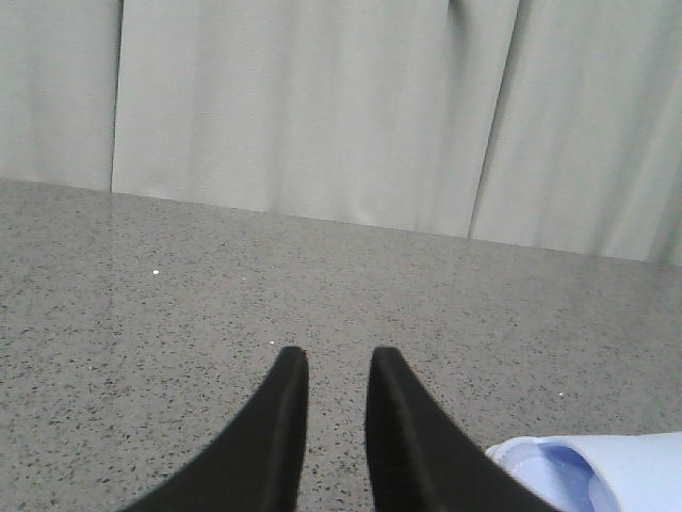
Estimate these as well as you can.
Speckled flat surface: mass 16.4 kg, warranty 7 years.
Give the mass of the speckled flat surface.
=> 16.4 kg
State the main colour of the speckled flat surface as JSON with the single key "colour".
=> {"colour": "grey"}
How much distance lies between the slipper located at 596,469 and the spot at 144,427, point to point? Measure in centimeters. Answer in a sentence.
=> The 3D distance between the slipper located at 596,469 and the spot at 144,427 comes to 21.9cm.
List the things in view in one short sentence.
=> There is a speckled flat surface, a pale upright backdrop, two dark gripper fingers and a smooth white and pale lavender item with an opening.
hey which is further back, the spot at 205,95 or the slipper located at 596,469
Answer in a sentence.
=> Looking at the spot at 205,95 and the slipper located at 596,469, the one further back is the spot at 205,95.
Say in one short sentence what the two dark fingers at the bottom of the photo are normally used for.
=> They are used for gripping and picking up objects.
